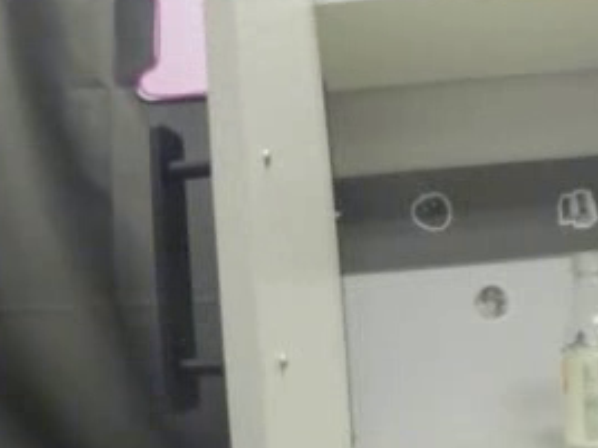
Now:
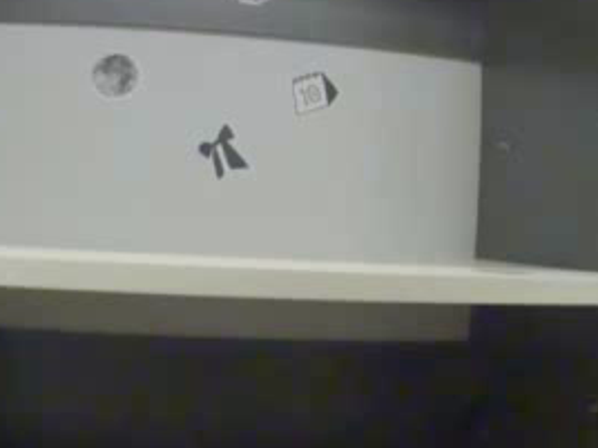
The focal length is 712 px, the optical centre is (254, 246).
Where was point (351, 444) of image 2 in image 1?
out of view
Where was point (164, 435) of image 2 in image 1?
out of view
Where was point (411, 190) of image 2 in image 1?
out of view
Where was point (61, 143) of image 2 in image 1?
[463, 357]
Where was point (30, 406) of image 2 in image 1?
out of view
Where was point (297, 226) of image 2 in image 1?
out of view
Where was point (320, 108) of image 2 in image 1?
out of view
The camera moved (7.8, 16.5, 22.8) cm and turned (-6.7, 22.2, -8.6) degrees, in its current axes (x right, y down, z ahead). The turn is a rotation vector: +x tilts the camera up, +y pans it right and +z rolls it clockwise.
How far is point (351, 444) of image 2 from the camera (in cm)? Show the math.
Same point in image 1: out of view, so can't triangulate
Depth by eye ≈ 62.8 cm
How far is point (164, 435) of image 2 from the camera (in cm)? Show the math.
Same point in image 1: out of view, so can't triangulate
Depth by eye ≈ 59.8 cm
